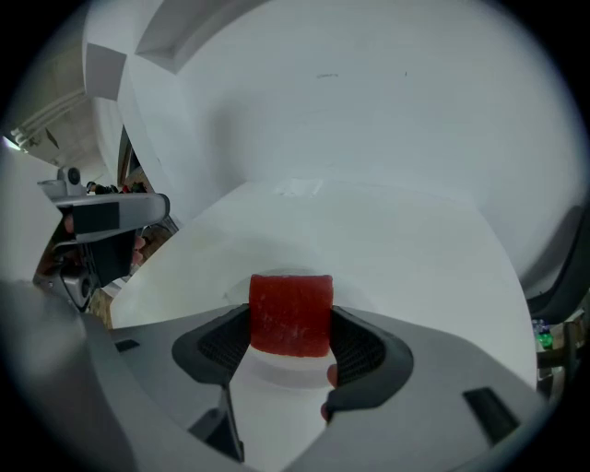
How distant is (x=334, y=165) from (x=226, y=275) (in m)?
0.367

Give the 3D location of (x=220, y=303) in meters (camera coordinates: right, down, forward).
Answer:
(-0.108, 0.099, 0.176)

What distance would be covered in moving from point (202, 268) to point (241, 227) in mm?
119

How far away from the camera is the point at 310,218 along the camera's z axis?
11.07 inches

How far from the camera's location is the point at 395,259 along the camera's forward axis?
18.1 cm

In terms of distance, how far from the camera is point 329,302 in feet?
0.324

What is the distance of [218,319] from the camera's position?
75 millimetres

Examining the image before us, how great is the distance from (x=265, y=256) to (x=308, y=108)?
0.362 m

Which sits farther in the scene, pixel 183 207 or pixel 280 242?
pixel 183 207

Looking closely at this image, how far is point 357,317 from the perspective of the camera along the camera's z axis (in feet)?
0.264

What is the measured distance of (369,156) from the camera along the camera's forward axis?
296 mm

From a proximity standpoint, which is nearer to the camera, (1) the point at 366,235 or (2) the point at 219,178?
(1) the point at 366,235

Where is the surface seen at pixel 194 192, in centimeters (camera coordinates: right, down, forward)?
(-46.1, -19.7, 53.9)

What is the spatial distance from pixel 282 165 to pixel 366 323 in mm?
447

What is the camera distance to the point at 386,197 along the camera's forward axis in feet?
0.951

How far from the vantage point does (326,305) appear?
0.321 feet

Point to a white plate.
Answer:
[277,374]
